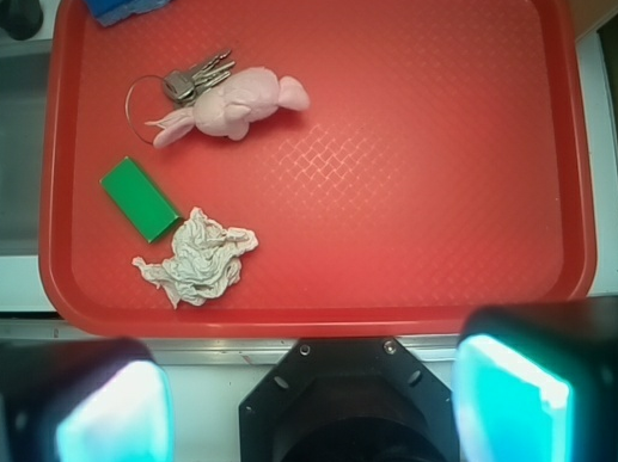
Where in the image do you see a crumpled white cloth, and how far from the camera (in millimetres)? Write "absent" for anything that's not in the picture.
(199, 258), 286 millimeters
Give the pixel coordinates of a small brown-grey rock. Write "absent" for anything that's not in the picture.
absent
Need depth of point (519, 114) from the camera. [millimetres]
About 308 millimeters.
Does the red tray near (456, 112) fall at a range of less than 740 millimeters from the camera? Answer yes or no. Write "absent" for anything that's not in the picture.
Yes.
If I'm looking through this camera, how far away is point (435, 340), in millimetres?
About 291 millimeters.
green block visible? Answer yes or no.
Yes.
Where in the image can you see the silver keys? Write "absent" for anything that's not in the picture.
(196, 77)
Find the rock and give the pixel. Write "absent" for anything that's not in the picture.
absent
